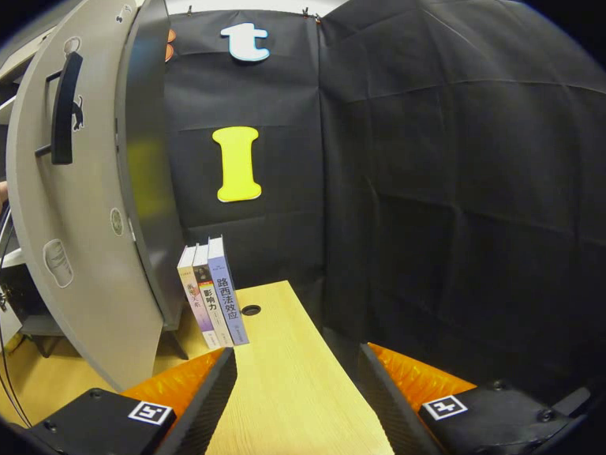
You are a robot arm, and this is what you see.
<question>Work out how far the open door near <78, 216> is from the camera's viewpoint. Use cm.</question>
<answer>20.1 cm.</answer>
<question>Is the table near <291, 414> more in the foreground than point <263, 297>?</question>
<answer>Yep.</answer>
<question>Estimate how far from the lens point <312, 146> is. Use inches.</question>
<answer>37.7 in.</answer>
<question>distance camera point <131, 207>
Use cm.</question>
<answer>35.1 cm.</answer>
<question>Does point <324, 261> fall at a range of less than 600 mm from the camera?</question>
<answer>Nope.</answer>
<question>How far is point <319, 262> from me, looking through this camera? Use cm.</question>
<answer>109.9 cm.</answer>
